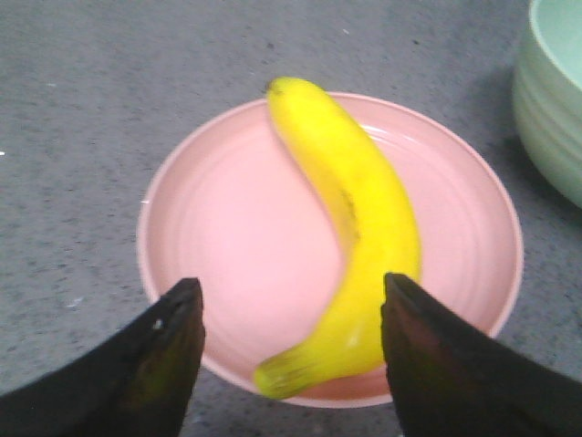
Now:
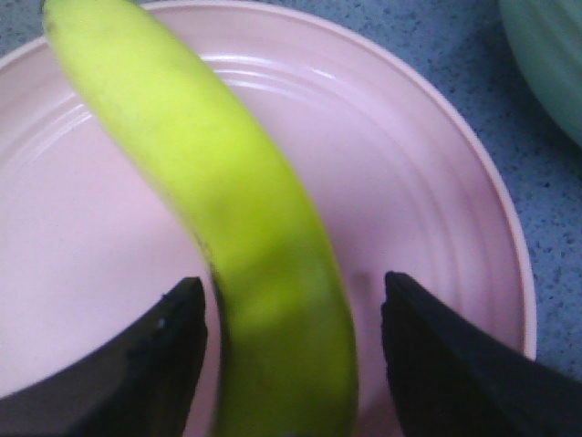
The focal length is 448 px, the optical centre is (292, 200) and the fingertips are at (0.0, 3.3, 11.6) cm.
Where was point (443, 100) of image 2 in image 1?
[488, 166]
